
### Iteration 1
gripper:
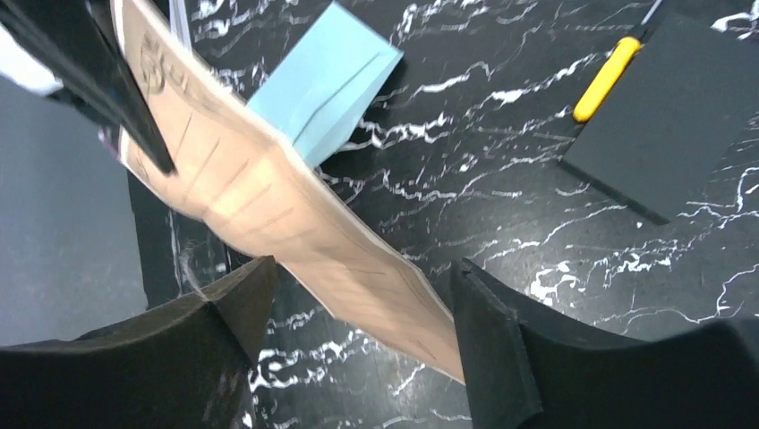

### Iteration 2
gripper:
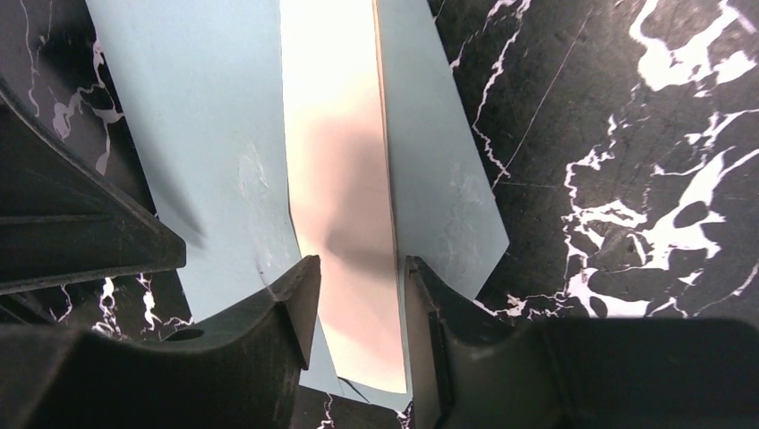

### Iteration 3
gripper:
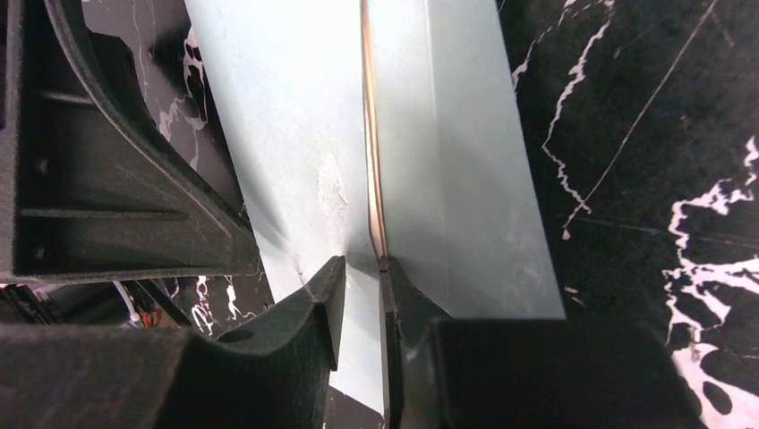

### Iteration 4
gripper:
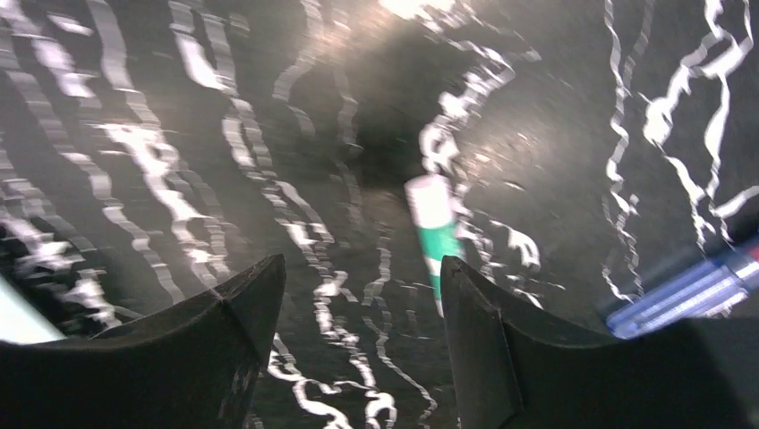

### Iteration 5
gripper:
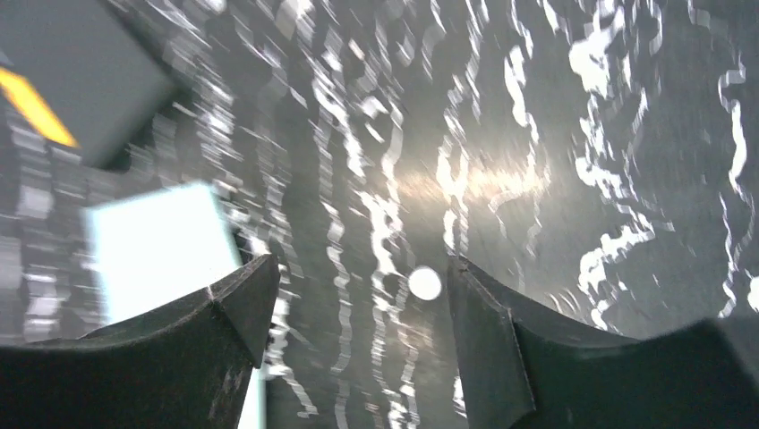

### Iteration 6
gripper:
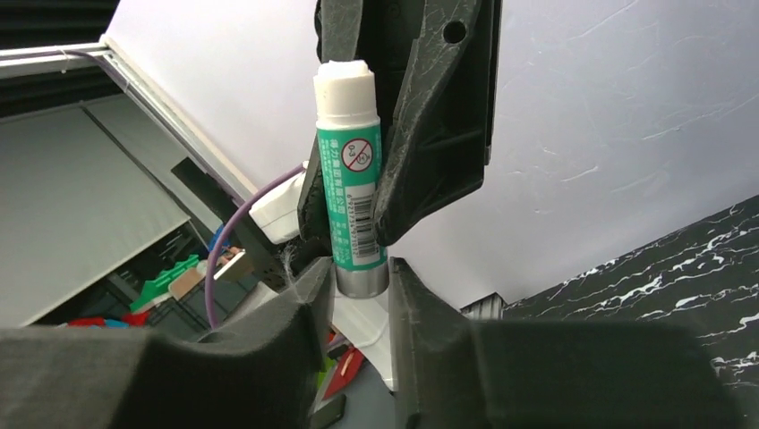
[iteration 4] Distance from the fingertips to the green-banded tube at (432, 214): 2.6 inches.
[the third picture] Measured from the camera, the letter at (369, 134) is 5.2 inches away.
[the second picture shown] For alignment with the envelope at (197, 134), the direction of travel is left.
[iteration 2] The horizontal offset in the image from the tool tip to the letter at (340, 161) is 0.3 inches left.
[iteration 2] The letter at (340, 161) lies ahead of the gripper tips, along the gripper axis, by 1.2 inches.
